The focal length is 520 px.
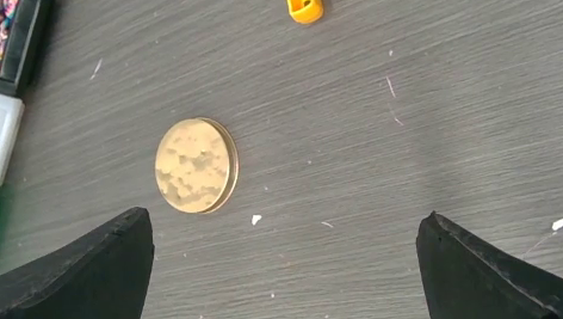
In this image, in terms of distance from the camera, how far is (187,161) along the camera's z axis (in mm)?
455

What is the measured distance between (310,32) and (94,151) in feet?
0.853

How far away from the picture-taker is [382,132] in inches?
14.94

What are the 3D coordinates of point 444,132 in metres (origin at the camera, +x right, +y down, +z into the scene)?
(0.114, -0.019, 0.357)

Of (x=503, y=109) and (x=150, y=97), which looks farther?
(x=150, y=97)

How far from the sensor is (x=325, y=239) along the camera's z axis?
399 mm

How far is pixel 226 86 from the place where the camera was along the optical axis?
17.72 inches

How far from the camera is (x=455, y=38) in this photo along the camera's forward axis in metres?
0.355

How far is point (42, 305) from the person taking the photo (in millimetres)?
85

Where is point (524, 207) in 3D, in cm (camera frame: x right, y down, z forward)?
(15.8, 3.1, 33.0)

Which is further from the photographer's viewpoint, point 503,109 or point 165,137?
point 165,137

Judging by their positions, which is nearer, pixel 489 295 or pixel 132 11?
pixel 489 295

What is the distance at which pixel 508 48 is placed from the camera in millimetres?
338

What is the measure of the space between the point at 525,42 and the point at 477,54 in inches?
1.20

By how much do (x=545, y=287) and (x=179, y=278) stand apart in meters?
0.414

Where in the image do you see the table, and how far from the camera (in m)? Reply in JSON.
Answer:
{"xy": [284, 228], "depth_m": 0.417}

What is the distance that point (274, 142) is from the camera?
0.424 metres

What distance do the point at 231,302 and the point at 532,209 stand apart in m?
0.249
